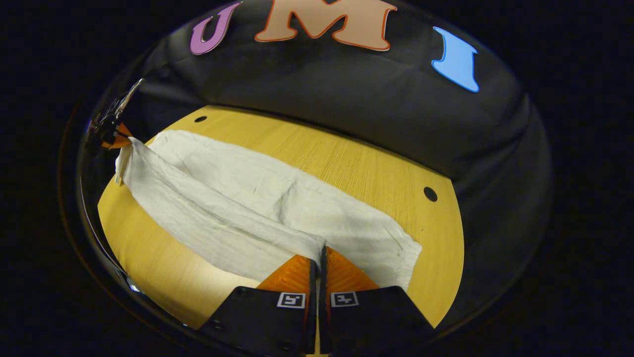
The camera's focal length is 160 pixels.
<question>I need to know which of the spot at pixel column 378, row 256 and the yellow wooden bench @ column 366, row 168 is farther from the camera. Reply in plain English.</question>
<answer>Between the spot at pixel column 378, row 256 and the yellow wooden bench @ column 366, row 168, the more distant from the lens is the yellow wooden bench @ column 366, row 168.</answer>
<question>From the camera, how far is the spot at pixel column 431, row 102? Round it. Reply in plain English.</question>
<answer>Relative to the camera, the spot at pixel column 431, row 102 sits at a depth of 11 inches.</answer>
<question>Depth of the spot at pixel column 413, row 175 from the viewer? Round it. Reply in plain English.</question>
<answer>The estimated depth of the spot at pixel column 413, row 175 from the camera is 16 inches.</answer>
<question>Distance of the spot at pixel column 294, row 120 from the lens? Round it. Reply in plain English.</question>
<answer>The distance between the lens and the spot at pixel column 294, row 120 is 19 inches.</answer>
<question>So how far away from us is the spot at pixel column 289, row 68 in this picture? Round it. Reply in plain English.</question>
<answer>Relative to the camera, the spot at pixel column 289, row 68 sits at a depth of 13 inches.</answer>
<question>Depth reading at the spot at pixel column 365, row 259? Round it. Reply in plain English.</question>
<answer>The spot at pixel column 365, row 259 is at a depth of 8 inches.</answer>
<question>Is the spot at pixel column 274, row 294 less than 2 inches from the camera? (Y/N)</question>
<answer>N</answer>
